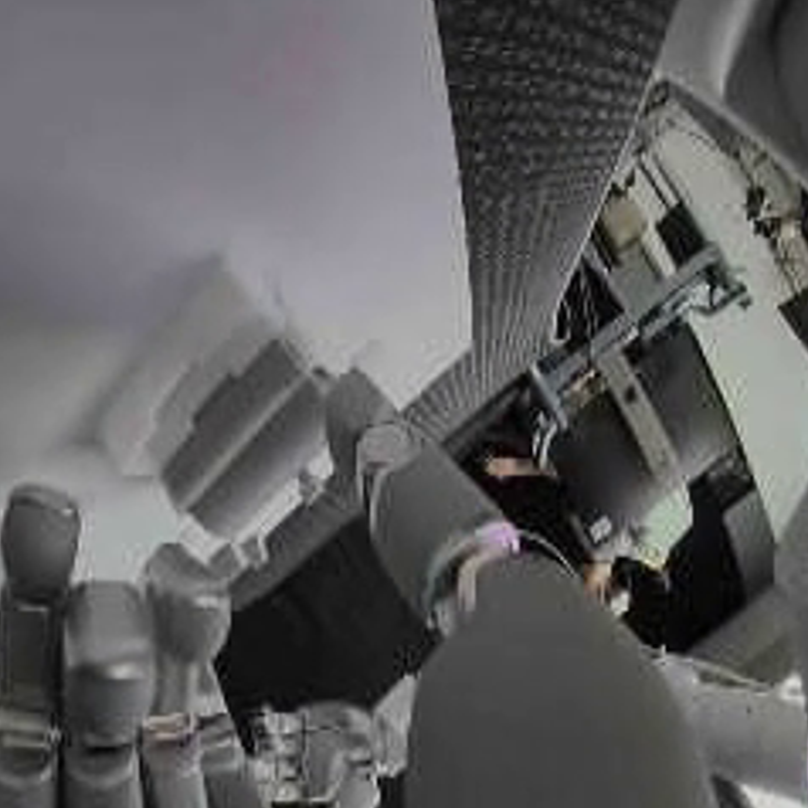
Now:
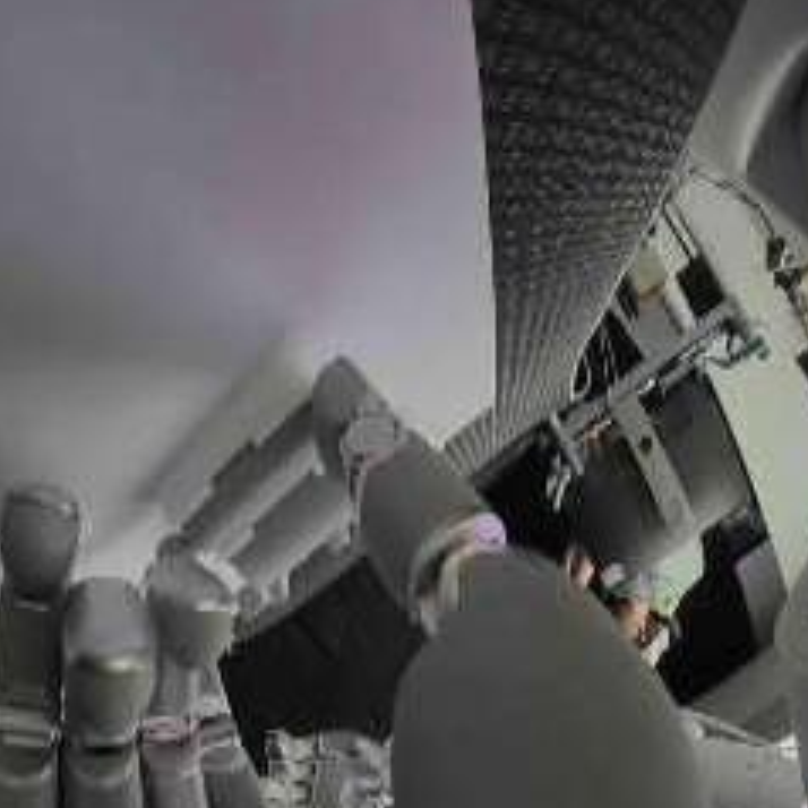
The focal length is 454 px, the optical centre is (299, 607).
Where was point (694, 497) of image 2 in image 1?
[680, 447]
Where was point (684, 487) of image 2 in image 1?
[670, 437]
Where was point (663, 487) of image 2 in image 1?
[649, 437]
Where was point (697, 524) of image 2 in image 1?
[684, 474]
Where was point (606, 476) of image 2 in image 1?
[591, 430]
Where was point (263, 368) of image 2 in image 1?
[205, 285]
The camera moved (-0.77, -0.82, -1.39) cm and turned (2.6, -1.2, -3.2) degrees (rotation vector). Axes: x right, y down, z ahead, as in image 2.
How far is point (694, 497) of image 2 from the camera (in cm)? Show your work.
In image 1: (680, 447)
Lens distortion: too large to triangulate
Depth ~ 100.6 cm
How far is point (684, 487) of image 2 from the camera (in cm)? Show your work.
In image 1: (670, 437)
Lens distortion: too large to triangulate
Depth ~ 101.8 cm
